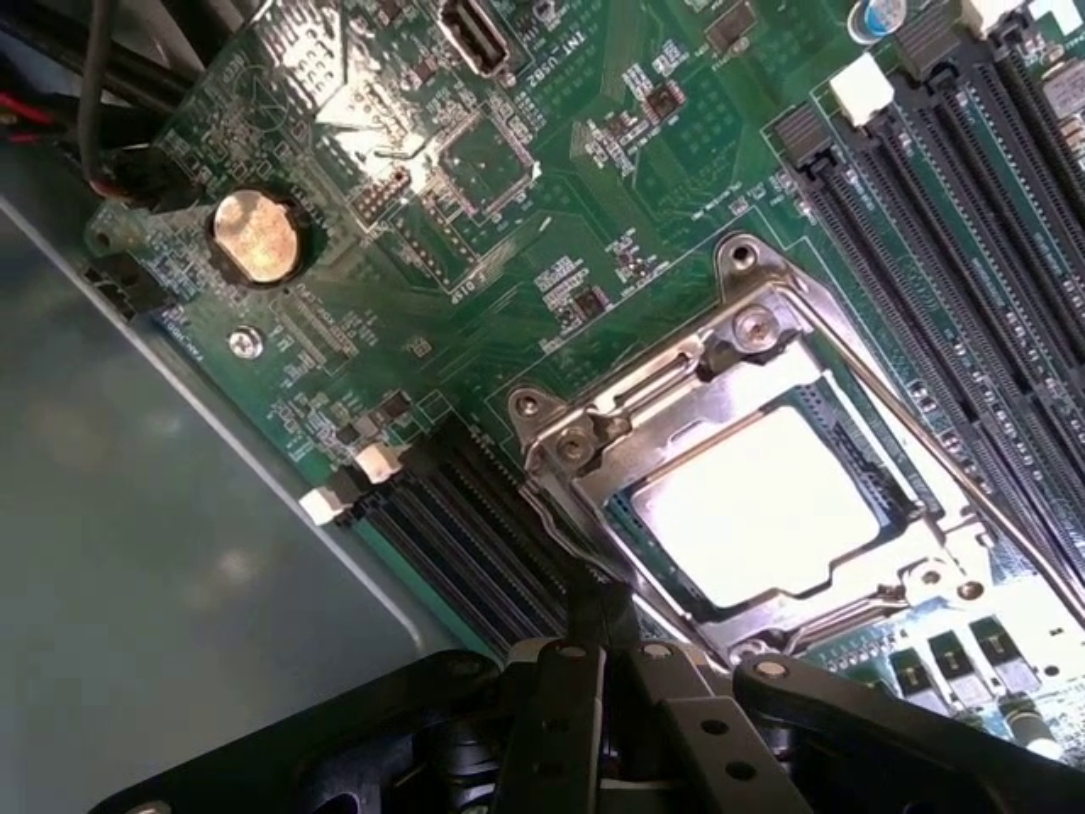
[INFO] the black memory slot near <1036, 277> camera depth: 11.8 cm.
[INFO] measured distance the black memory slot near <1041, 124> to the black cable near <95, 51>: 15.8 cm.
